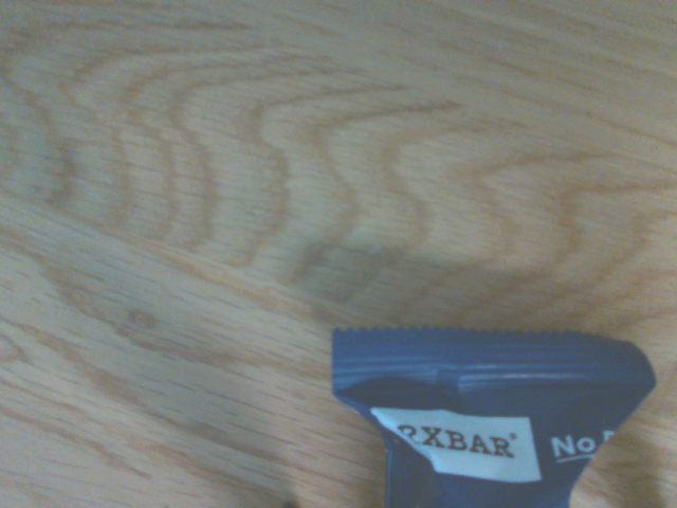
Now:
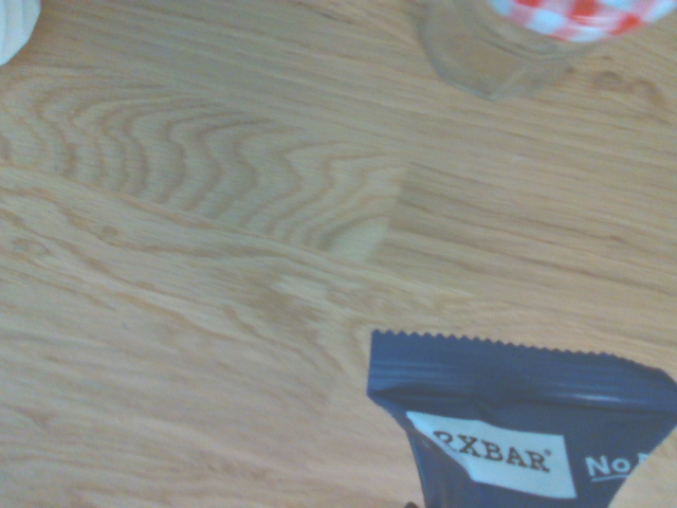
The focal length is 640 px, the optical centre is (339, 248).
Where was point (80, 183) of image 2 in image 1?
[84, 221]
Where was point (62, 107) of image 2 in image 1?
[50, 65]
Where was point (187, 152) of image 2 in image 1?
[297, 167]
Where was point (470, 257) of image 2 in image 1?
out of view
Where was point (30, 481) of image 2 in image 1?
out of view
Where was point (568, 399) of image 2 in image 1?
moved
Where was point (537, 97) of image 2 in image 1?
out of view
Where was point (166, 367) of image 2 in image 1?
out of view
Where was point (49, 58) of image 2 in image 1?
out of view
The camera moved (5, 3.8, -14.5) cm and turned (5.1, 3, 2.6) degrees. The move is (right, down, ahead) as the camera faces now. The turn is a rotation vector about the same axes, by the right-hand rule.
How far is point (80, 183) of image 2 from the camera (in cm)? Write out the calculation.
In image 1: (84, 221)
Lens distortion: small
Without the rotation = (84, 221) rotated by (-5.1, -3, -2.6) degrees = (44, 291)
Disparity in y = 291 - 183 = 108 px
Pixels from centre = 291 - 248 = 43 px
Depth = (focal length * move down - pixels from centre * move ahead) / disparity = (640 * 3.8 - 43 * (-14.5)) / 108 = (2432 - (-623.5)) / 108 = 3055.5 / 108 = 28.3 cm
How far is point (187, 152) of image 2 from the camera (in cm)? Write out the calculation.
In image 1: (297, 167)
Lens distortion: small
Without the rotation = (297, 167) rotated by (-5.1, -3, -2.6) degrees = (261, 227)
Disparity in y = 227 - 152 = 75 px
Pixels from centre = 227 - 248 = -21 px
Depth = (focal length * move down - pixels from centre * move ahead) / disparity = (640 * 3.8 - (-21) * (-14.5)) / 75 = (2432 - 304.5) / 75 = 2127.5 / 75 = 28.4 cm
